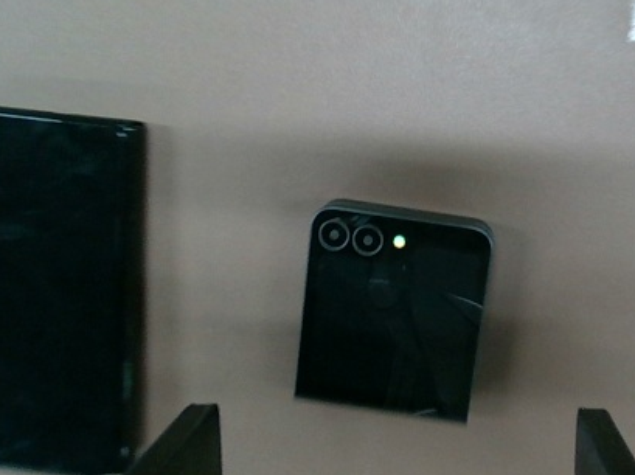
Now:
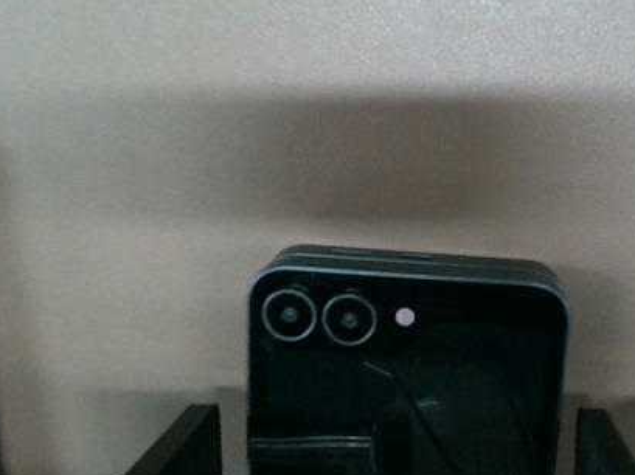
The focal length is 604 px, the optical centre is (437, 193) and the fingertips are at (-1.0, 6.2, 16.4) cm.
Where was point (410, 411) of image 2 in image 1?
[398, 296]
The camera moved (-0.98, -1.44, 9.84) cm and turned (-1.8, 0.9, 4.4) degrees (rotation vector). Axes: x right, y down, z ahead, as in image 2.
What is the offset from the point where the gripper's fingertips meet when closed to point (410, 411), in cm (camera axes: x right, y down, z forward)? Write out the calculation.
Same point in image 1: (398, 296)
Lens distortion: small
Corrected for the turn = (398, 296) rotated by (1.8, -0.9, -4.4) degrees = (396, 280)
Disparity in y = 280 - 411 = -131 px
Pixels from centre = 280 - 193 = 87 px
Depth = (focal length * move down - pixels from centre * move ahead) / disparity = (604 * (-1.44) - 87 * 9.84) / (-131) = (-869.76 - 856.08) / (-131) = -1725.84 / (-131) = 13.2 cm
Right of the camera = (x - centre x) * depth / focal length = (410 - 437) * 13.2 / 604 = -0.6 cm
Down from the camera = (y - centre y) * depth / focal length = (411 - 193) * 13.2 / 604 = 4.8 cm
Offset = (right, down, depth) - fingertips = (-0.6, 4.8, 13.2) - (-1.0, 6.2, 16.4) = (0.4, -1.4, -3.2) cm
Would the fingertips close on that exact spot? maybe
